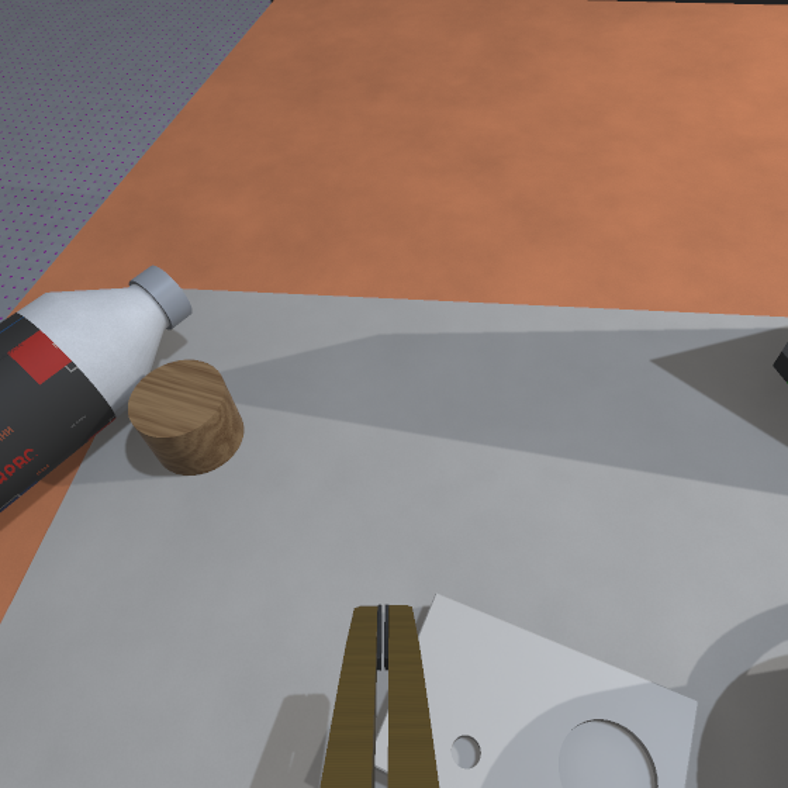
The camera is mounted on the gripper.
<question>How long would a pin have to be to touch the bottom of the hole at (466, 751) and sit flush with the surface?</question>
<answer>0.5 cm</answer>
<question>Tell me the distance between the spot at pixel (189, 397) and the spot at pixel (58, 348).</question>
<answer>5.6 cm</answer>
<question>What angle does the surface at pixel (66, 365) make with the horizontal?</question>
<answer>48°</answer>
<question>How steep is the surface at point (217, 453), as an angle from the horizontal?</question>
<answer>90°</answer>
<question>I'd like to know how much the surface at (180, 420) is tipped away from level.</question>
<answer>0°</answer>
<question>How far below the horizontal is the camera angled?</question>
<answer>53°</answer>
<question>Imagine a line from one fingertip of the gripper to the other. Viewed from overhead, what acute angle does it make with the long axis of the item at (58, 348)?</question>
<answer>50°</answer>
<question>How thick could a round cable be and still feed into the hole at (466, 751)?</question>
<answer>0.9 cm</answer>
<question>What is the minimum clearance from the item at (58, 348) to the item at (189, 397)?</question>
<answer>0.4 cm</answer>
